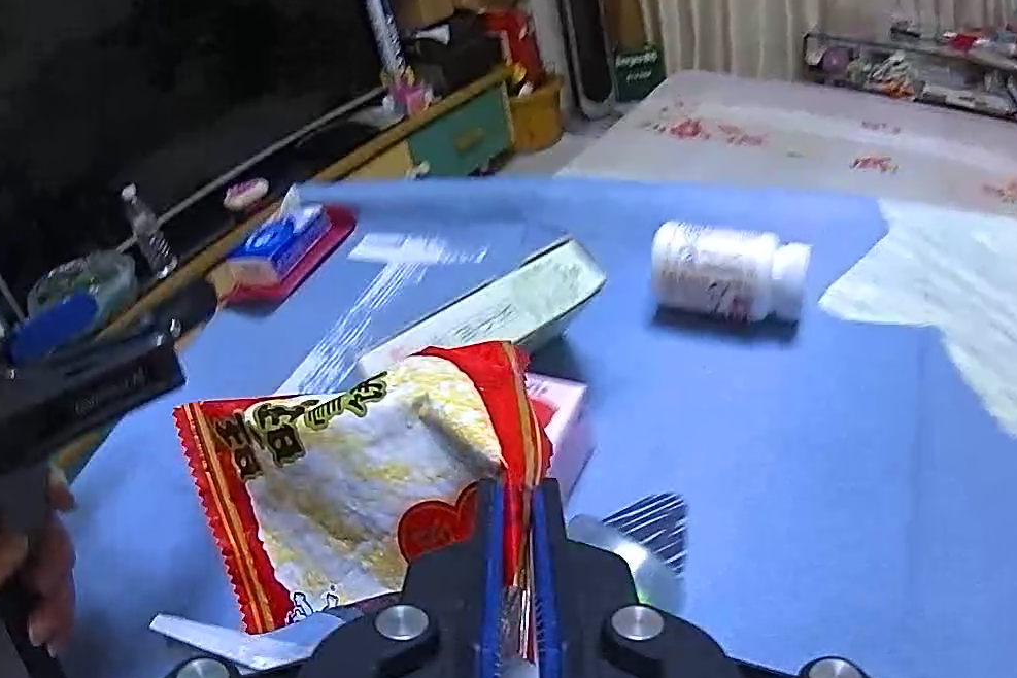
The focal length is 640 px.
The real-world width of the white pill bottle at (711, 271) is close to 47 mm.
The blue cloth at (871, 517) and the white pill bottle at (711, 271) are 153 mm apart.
